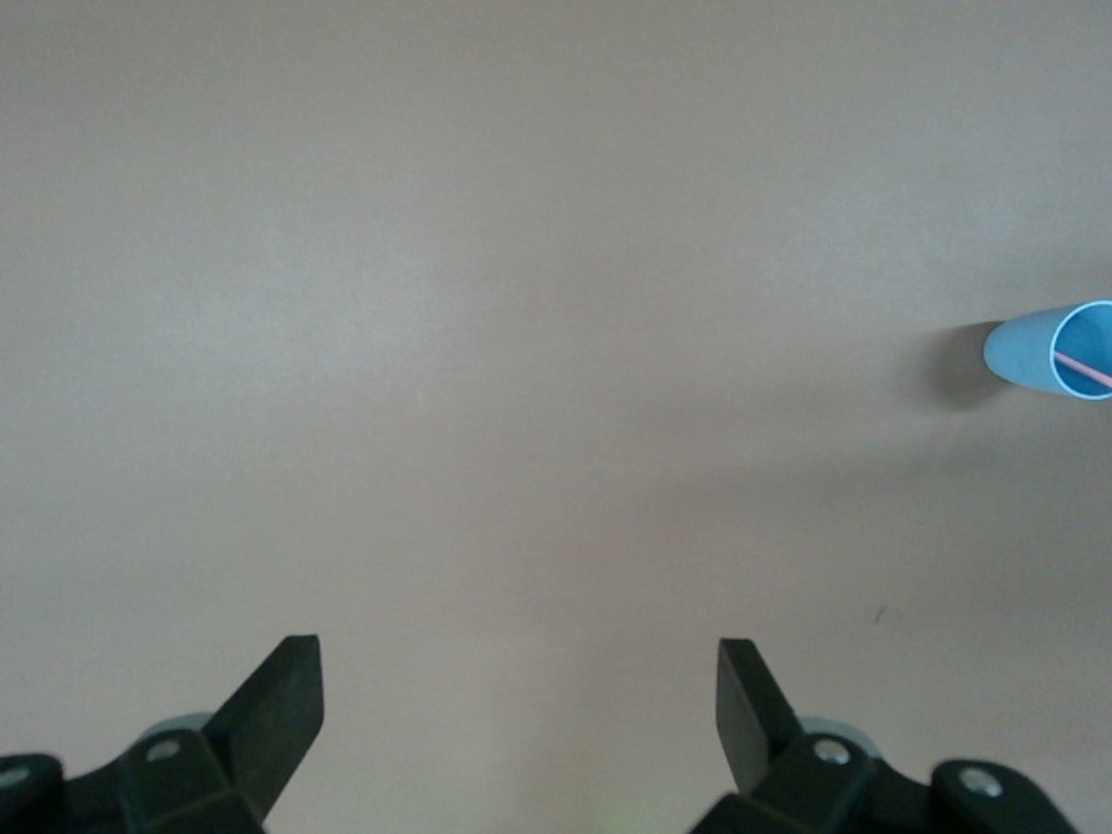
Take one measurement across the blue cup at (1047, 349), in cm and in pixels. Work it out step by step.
Real span ≈ 6.6 cm
Opposite edges: (1047, 311), (1047, 390)
Span in the image = 390 - 311 = 79 px
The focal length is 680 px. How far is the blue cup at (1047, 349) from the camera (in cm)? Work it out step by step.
Distance from the camera = focal length × real span / span in the image = 680 × 6.6 / 79 = 56.8 cm
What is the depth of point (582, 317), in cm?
62.4
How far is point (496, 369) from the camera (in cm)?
63.0
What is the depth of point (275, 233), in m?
0.612
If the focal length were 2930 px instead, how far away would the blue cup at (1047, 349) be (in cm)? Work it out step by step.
Distance from the camera = focal length × real span / span in the image = 2930 × 6.6 / 79 = 244.8 cm
